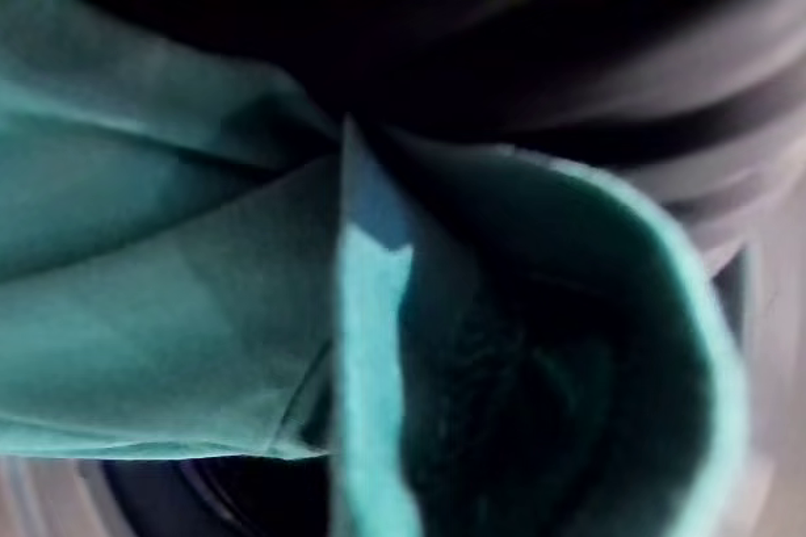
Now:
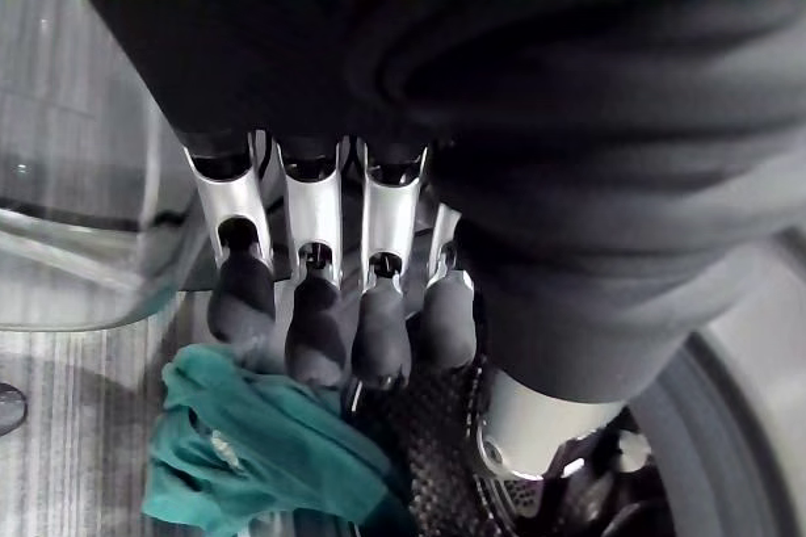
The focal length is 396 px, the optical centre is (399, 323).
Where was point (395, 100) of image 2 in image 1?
moved
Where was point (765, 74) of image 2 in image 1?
moved
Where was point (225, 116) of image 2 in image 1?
moved
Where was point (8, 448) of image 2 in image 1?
out of view
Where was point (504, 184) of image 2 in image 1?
on the gripper
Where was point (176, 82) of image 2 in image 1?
moved
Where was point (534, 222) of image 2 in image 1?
on the gripper
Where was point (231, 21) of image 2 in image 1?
moved
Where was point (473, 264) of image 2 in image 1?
on the gripper
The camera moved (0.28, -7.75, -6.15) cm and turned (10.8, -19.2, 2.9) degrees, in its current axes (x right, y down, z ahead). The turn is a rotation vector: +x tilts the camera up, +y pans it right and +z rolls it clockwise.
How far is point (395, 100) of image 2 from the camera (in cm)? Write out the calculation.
In image 1: it moved, so can't triangulate
Depth by eye ≈ 6.7 cm
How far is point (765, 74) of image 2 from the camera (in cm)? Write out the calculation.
In image 1: it moved, so can't triangulate
Depth by eye ≈ 3.8 cm
